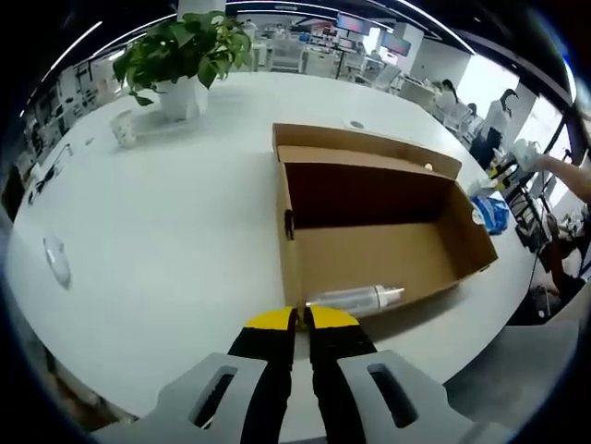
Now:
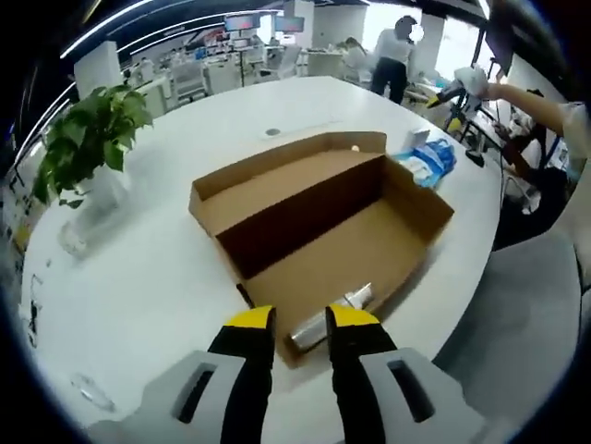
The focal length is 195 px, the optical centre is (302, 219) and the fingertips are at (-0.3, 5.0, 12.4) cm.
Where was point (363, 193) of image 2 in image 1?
[422, 208]
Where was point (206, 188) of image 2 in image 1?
[283, 135]
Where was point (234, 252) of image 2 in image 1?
[292, 192]
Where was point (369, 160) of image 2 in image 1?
[441, 177]
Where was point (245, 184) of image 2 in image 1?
[320, 149]
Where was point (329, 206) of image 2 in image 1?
[390, 201]
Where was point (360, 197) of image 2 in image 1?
[419, 210]
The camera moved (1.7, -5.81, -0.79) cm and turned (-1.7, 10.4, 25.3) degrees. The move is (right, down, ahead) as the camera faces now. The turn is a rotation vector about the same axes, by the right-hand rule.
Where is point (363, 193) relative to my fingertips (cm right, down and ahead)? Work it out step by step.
In image 1: (422, 208)
Lens distortion: too large to triangulate
Estimated depth ≈ 32.7 cm
Right of the camera ≈ 10.6 cm
Down from the camera ≈ -4.6 cm
Offset = (right, down, depth) - fingertips = (10.6, -4.6, 32.7) - (-0.3, 5.0, 12.4) = (10.9, -9.6, 20.3) cm
Between the fingers? no
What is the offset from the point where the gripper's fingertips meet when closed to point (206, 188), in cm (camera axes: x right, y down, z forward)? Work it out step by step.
In image 1: (283, 135)
Lens distortion: small
Corrected for the turn = (283, 135) rotated by (1.7, -10.4, -25.3) degrees = (209, 149)
Parallax in y = 149 - 188 = -39 px
Pixels from centre = 149 - 219 = -70 px
Depth = (focal length · move down - pixels from centre · move ahead) / parallax = (195 · (-5.81) - (-70) · (-0.79)) / (-39) = (-1132.95 - 55.3) / (-39) = -1188.25 / (-39) = 30.5 cm
Right of the camera ≈ -16.6 cm
Down from the camera ≈ -5.5 cm
Offset = (right, down, depth) - fingertips = (-16.6, -5.5, 30.5) - (-0.3, 5.0, 12.4) = (-16.3, -10.5, 18.1) cm
Between the fingers? no
